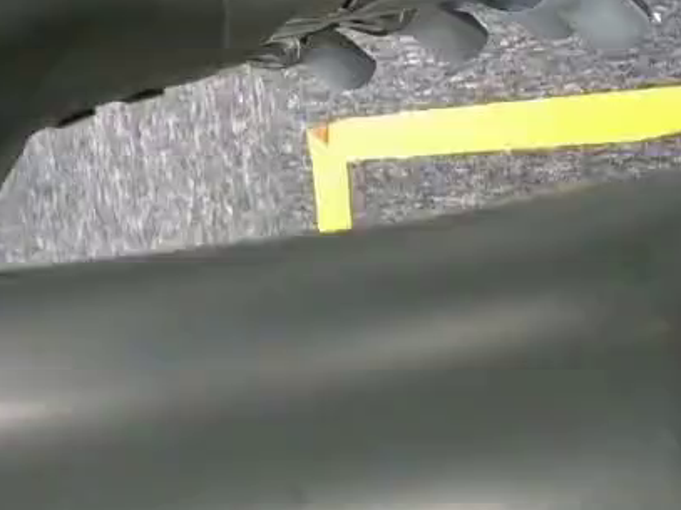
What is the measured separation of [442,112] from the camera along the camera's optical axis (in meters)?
0.650

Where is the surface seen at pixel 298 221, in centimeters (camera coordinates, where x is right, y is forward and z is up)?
(-4.1, 77.5, 3.6)

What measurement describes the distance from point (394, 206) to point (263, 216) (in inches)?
6.56

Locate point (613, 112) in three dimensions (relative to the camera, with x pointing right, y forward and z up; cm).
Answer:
(22.4, 56.1, 11.7)

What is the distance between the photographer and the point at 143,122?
0.865 m

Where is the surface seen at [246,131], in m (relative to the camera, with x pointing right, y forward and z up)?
(-0.097, 0.785, 0.133)

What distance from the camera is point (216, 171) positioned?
2.698 ft

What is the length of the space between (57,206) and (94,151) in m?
0.112

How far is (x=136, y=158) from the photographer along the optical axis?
0.884 meters

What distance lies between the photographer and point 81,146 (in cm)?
92.9

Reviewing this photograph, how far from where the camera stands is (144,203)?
35.26 inches

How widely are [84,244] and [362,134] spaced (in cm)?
44.9

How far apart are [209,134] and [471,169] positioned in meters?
0.315

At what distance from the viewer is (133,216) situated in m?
0.911

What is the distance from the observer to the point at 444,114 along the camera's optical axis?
64.9cm

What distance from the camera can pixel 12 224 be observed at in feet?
3.427
